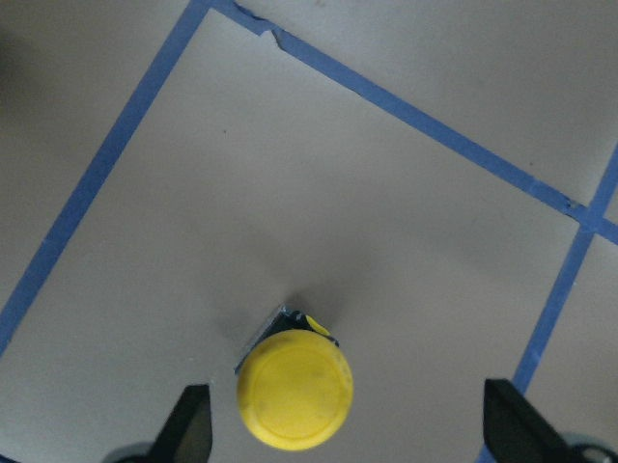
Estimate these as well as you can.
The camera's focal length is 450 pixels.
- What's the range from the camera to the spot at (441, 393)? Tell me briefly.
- Measured from the camera, the spot at (441, 393) is 23.1 cm away.
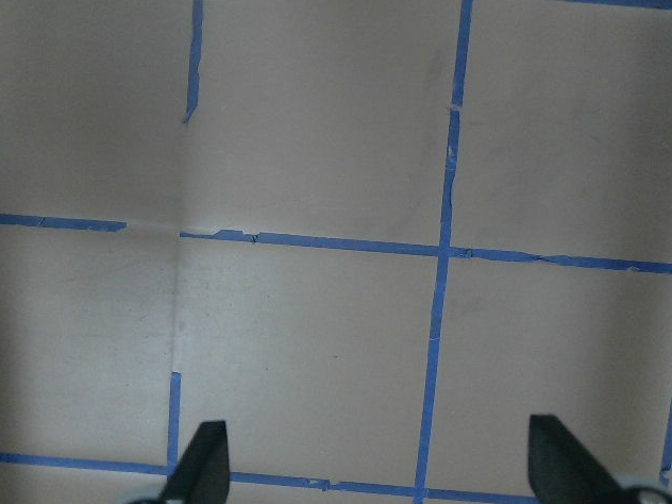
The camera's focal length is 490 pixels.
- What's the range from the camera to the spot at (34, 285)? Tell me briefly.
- Measured from the camera, the spot at (34, 285) is 48.1 cm away.
